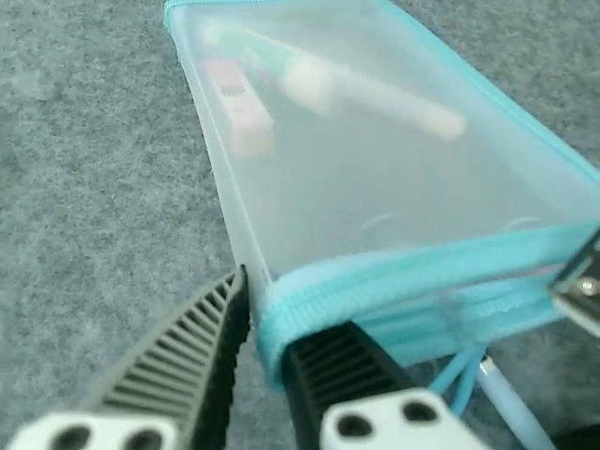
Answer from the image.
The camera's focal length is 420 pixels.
is the small pink-and-white block near (x=241, y=112) closer than 11cm to the camera Answer: No
is the pouch near (x=375, y=196) closer than 8.4cm to the camera Answer: No
is the spot at (x=209, y=66) closer than 40cm to the camera Answer: Yes
is the spot at (x=36, y=101) closer than 48cm to the camera Answer: Yes
